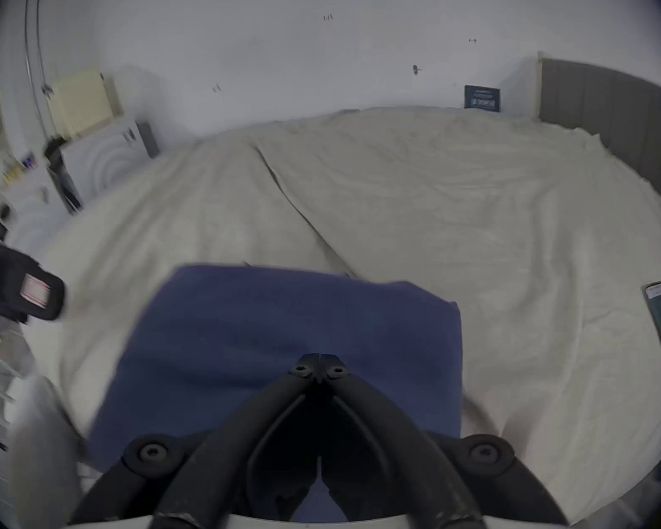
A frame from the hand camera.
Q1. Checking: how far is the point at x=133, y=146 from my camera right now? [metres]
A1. approximately 0.989 metres

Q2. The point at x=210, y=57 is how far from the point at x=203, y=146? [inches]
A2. approximately 23.1 inches

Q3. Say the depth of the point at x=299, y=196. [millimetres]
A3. approximately 317 millimetres

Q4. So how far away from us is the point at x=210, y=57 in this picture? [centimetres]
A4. approximately 79.8 centimetres

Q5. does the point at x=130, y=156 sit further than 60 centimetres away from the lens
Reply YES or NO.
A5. YES

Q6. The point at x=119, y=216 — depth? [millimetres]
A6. approximately 412 millimetres

